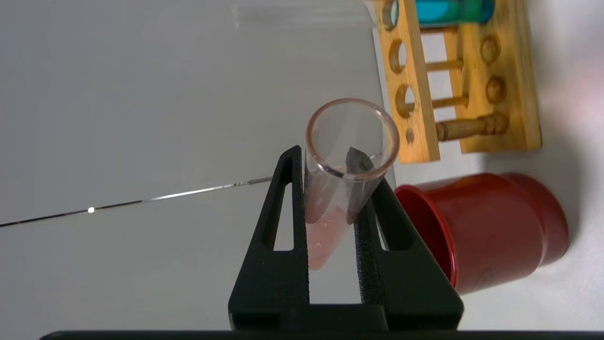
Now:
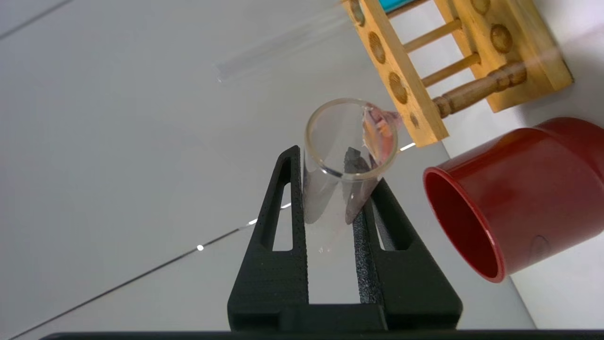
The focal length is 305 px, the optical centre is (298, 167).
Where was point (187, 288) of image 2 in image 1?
[91, 247]
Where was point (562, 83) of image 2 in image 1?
[534, 144]
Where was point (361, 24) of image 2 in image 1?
[388, 29]
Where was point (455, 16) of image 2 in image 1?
[459, 57]
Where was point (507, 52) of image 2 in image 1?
[496, 103]
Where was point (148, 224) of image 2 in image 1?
[63, 162]
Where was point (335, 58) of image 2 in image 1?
[323, 57]
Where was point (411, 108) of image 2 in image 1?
[412, 124]
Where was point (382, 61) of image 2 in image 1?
[397, 71]
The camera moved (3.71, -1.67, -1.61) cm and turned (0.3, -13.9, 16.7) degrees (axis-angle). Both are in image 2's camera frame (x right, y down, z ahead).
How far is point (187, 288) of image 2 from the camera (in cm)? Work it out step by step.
Same point in image 1: (91, 247)
Lens distortion: small
Corrected for the turn = (91, 247) rotated by (-0.3, 13.9, -16.7) degrees = (211, 280)
Disparity in x = 211 - 187 = 24 px
Pixels from centre = 211 - 298 = -87 px
Depth = (focal length * move right - pixels from centre * move ahead) / disparity = (305 * 3.71 - (-87) * (-1.61)) / 24 = (1131.55 - 140.07) / 24 = 991.48 / 24 = 41.3 cm
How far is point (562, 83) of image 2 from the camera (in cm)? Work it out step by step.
Same point in image 1: (534, 144)
Lens distortion: small
Corrected for the turn = (534, 144) rotated by (-0.3, 13.9, -16.7) degrees = (658, 43)
Disparity in x = 658 - 562 = 96 px
Pixels from centre = 658 - 298 = 360 px
Depth = (focal length * move right - pixels from centre * move ahead) / disparity = (305 * 3.71 - 360 * (-1.61)) / 96 = (1131.55 - (-579.6)) / 96 = 1711.15 / 96 = 17.8 cm
